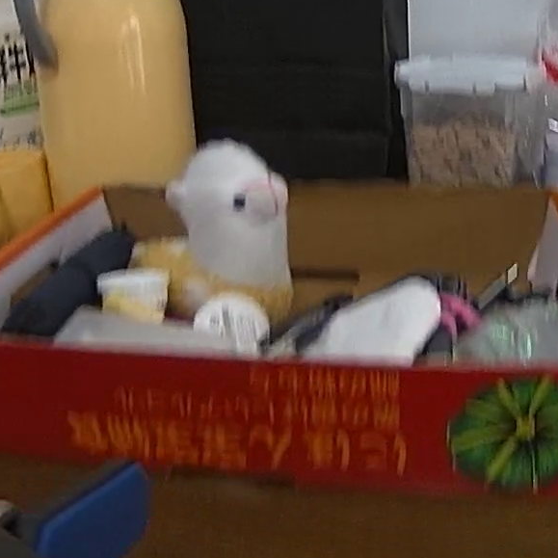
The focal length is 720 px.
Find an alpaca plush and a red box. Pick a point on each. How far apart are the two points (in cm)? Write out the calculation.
Alpaca plush: at (228, 199), depth ~ 35.6 cm
Red box: at (438, 429), depth ~ 27.7 cm
Gap in the image plane ~ 14.2 cm
Depth gap = 35.6 - 27.7 = 7.9 cm
Straight-line distance = sqrt(gap in the image plane**2 + depth gap**2) = sqrt(14.2**2 + 7.9**2) = 16.2 cm
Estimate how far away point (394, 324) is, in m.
0.32
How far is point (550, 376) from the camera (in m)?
0.26
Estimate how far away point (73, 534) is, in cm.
10.3
